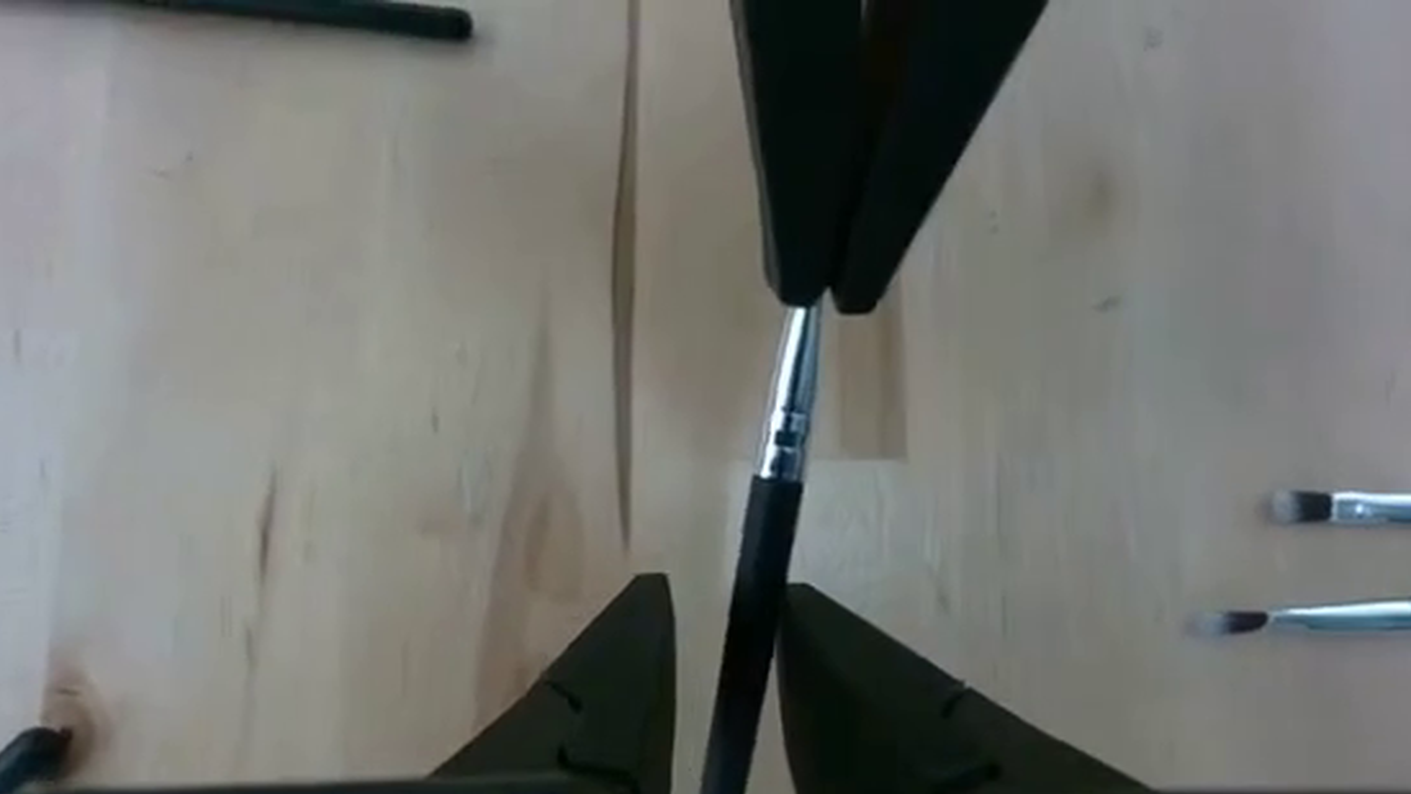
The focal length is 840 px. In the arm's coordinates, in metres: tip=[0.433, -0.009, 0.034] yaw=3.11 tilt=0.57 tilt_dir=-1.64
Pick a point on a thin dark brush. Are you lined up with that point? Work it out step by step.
Thin dark brush: pixel (749, 566)
Spot straight below the gripper: (721, 621)
Error right in the picture ≈ 0.001 m
Error up in the picture ≈ 0.005 m
Picture right, in the arm's axes = (cos(yaw), sin(yaw)) = (cos(3.11), sin(3.11)) = (-1.000, 0.032)
Picture up, in the arm's axes = (-sin(yaw), cos(yaw)) = (-0.032, -1.000)
Move = error right * picture right + error up * picture up = 0.001 * (-1.000, 0.032) + 0.005 * (-0.032, -1.000) = (-0.001, -0.005) m
Target = tip + move = (0.433, -0.009) + (-0.001, -0.005) = (0.432, -0.014) m
Length of the move = sqrt((-0.001)^2 + (-0.005)^2) = 0.005 m
Lined up (within 0.02 m)? 0.005 < 0.02, so yes
